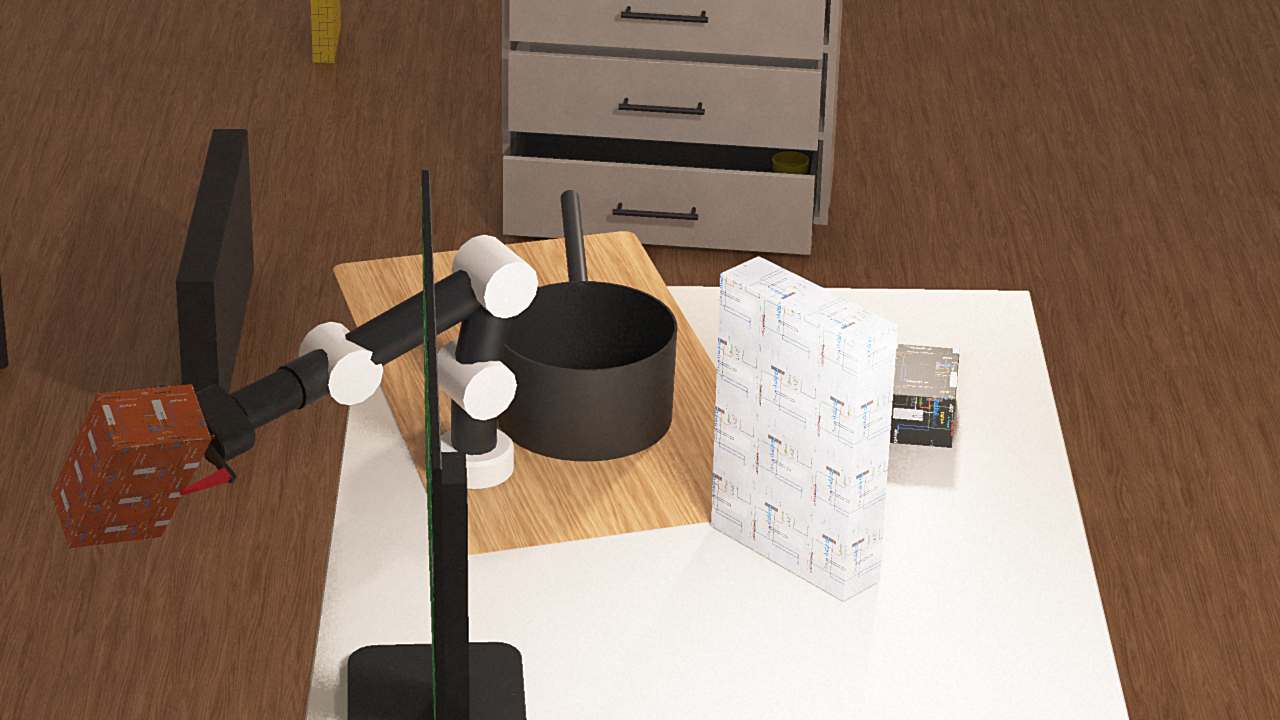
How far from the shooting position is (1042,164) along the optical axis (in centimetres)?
592.0

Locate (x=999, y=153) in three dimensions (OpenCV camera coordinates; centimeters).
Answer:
(66.9, -38.5, 595.6)

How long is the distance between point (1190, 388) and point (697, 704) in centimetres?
231.8

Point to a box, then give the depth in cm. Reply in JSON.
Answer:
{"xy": [924, 395], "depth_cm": 347.1}

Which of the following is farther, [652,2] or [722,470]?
[652,2]

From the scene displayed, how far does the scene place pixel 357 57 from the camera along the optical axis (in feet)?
20.568

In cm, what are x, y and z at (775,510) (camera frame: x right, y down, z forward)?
(13.8, 15.4, 326.2)

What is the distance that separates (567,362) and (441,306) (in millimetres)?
327

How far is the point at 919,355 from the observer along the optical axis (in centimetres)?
354.6

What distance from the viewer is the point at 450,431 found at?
3.437 m

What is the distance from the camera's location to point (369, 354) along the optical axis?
10.915 ft

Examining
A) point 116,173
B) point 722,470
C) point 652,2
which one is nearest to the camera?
point 722,470

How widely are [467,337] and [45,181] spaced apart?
8.594ft

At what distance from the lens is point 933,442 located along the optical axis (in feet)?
11.467

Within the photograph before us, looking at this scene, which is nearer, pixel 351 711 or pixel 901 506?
pixel 351 711

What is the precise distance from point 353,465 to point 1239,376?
2230mm

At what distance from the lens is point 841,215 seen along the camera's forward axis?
572.7 centimetres

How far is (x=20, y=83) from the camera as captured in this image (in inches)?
241.59
